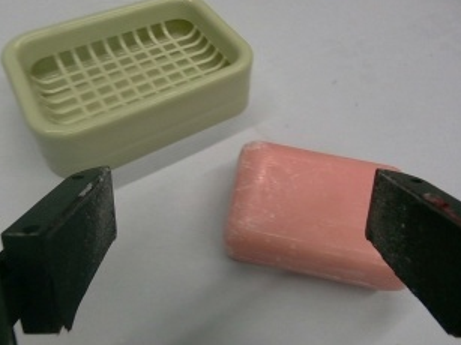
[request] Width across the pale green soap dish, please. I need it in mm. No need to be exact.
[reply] It's about 119 mm across.
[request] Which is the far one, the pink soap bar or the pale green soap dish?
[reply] the pale green soap dish
